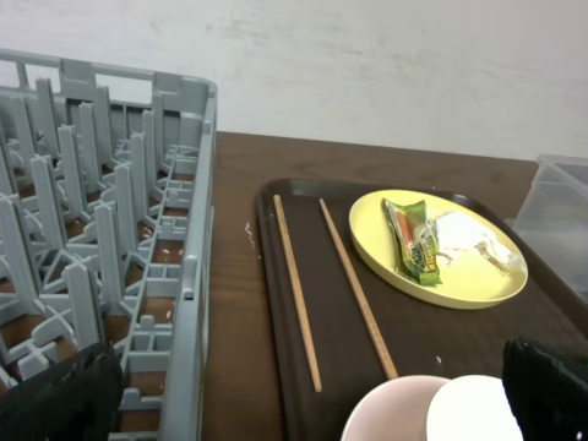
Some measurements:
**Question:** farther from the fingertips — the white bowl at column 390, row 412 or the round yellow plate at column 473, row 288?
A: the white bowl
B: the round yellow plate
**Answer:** B

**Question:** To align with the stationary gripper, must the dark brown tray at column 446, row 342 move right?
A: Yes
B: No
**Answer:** B

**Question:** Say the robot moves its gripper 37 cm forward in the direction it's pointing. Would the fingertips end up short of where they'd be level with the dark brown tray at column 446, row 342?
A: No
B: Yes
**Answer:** A

